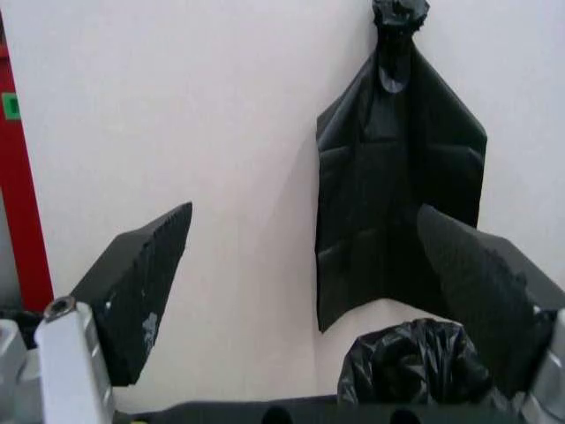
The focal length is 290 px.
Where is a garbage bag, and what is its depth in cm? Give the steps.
Location: (401, 143)
Endpoints: (319, 165), (483, 166)
Size in pixels = √((483 − 319)² + (166 − 165)²) = 164 px
True size ≈ 26.0 cm
Depth = focal length × true size ÷ size in pixels = 290 × 26.0 ÷ 164 = 46.0 cm
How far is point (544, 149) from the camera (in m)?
0.529
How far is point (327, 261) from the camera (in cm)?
47.0
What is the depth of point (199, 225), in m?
0.494
